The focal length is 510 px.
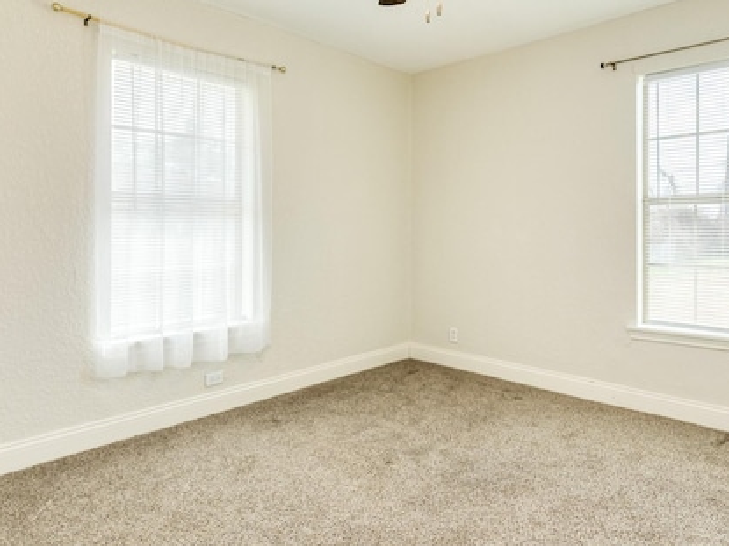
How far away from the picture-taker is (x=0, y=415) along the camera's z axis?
254 centimetres

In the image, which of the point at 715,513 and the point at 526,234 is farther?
the point at 526,234

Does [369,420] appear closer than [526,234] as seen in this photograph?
Yes

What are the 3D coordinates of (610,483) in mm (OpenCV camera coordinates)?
(1142, 968, 2468)

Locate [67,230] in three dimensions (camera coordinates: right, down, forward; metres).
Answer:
(-1.56, -0.23, 2.68)

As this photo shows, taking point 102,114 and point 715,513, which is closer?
point 715,513

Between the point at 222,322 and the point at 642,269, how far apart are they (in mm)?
2751

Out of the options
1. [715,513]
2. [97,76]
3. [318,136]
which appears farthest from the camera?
[318,136]

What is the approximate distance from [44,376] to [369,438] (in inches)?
68.7

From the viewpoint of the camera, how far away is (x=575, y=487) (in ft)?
8.00

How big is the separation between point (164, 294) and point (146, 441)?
2.69ft

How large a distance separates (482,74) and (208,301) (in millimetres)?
2750

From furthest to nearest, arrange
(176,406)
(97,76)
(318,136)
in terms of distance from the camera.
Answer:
(318,136) > (176,406) > (97,76)

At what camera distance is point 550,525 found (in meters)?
2.14

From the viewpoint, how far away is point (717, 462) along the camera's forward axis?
8.73ft

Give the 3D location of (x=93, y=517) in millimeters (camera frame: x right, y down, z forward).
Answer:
(-1110, 993, 2182)

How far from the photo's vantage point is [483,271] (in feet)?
13.7

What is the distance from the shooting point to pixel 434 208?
14.7 feet

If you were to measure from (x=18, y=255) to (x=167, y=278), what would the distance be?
29.6 inches

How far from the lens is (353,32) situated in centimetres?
358

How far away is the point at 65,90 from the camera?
2618 millimetres

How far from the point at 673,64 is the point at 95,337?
12.3 ft

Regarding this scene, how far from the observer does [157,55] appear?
288 centimetres
